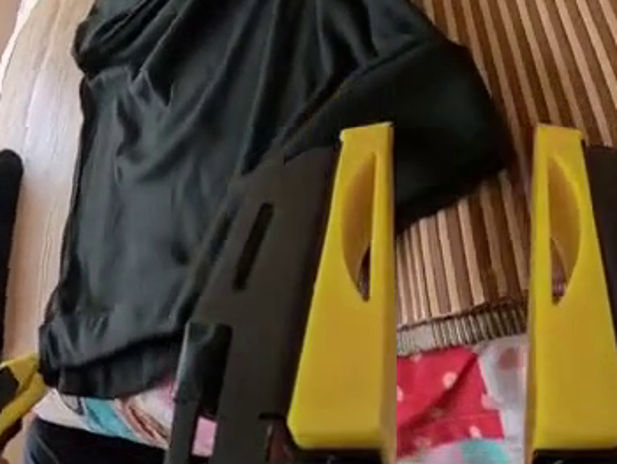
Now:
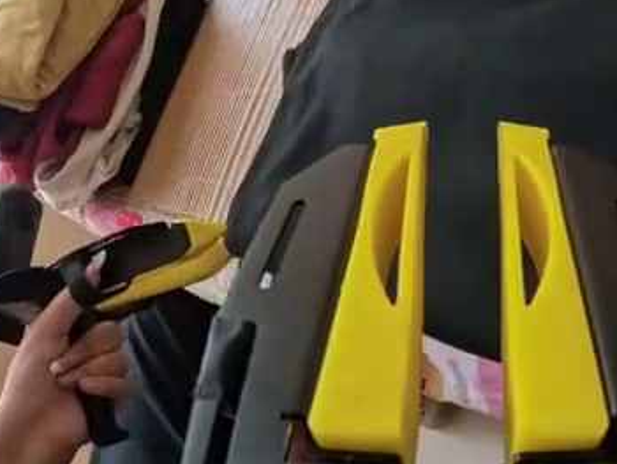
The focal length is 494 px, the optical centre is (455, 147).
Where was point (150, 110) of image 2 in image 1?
[0, 278]
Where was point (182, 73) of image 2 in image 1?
[14, 238]
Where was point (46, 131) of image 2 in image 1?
out of view
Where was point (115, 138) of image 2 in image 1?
out of view
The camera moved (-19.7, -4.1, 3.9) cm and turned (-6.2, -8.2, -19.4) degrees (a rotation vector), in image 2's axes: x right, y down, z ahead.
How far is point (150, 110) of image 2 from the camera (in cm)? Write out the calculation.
Match in image 1: (0, 278)
Lens distortion: too large to triangulate
Estimated depth: about 57.6 cm
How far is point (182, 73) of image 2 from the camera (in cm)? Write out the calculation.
Match in image 1: (14, 238)
Lens distortion: too large to triangulate
Estimated depth: about 59.5 cm
